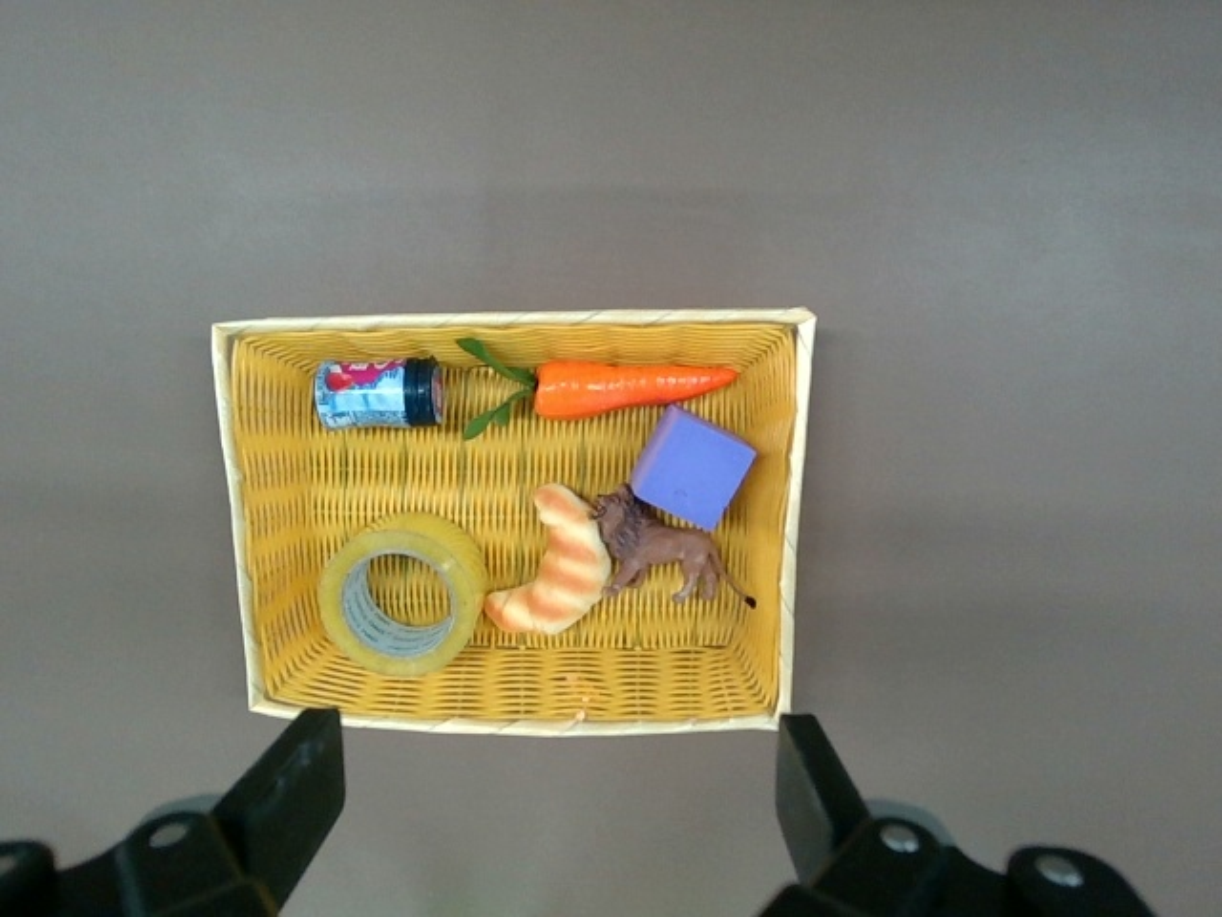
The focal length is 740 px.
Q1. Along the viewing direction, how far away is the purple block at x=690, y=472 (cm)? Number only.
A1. 48.8

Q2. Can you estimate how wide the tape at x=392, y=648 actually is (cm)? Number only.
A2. 12.8

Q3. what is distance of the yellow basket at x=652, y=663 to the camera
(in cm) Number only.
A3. 56.1

